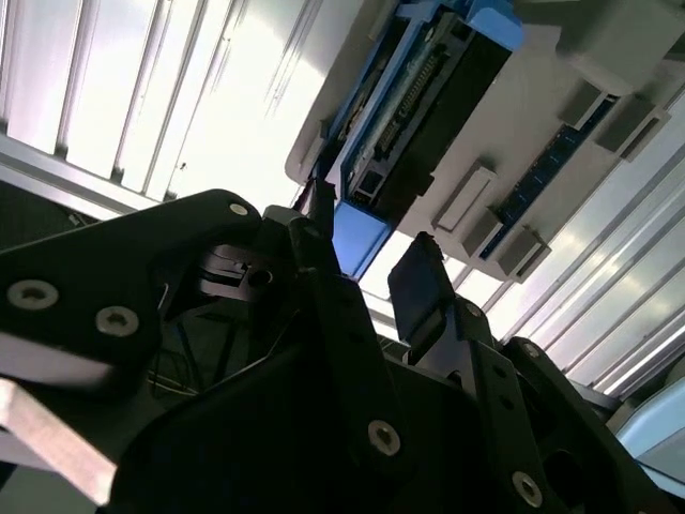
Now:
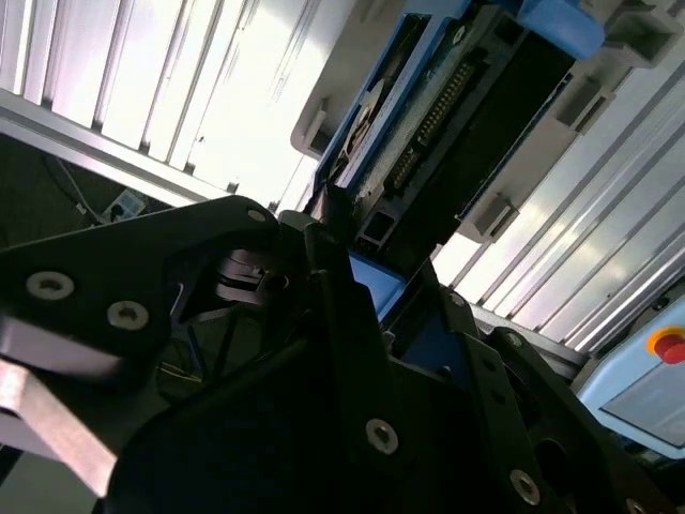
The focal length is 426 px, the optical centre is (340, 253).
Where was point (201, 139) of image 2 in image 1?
[183, 166]
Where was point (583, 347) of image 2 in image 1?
[614, 390]
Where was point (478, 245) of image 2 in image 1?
[502, 282]
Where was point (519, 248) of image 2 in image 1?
[547, 286]
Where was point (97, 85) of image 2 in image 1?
[59, 104]
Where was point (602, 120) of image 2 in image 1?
[648, 144]
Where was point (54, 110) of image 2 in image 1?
[9, 134]
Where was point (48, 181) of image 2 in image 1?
hidden
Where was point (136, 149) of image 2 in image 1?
[107, 178]
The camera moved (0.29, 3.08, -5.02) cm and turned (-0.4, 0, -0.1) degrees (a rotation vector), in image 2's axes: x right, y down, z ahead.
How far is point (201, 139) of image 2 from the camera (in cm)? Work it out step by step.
In image 1: (183, 166)
Lens distortion: small
With the camera's turn undone = (183, 166) rotated by (0.4, 0, 0.1) degrees = (183, 163)
Shift in y = 163 - 139 = 24 px
Pixels from centre = 163 - 253 = -90 px
Depth = (focal length * move down - pixels from centre * move ahead) / shift = (426 * 3.08 - (-90) * (-5.02)) / 24 = (1312.08 - 451.8) / 24 = 860.28 / 24 = 35.8 cm
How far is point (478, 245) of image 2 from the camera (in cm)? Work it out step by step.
In image 1: (502, 282)
Lens distortion: small
With the camera's turn undone = (502, 282) rotated by (0.4, 0, 0.1) degrees = (502, 279)
Shift in y = 279 - 245 = 34 px
Pixels from centre = 279 - 253 = 26 px
Depth = (focal length * move down - pixels from centre * move ahead) / shift = (426 * 3.08 - 26 * (-5.02)) / 34 = (1312.08 - (-130.52)) / 34 = 1442.6 / 34 = 42.4 cm
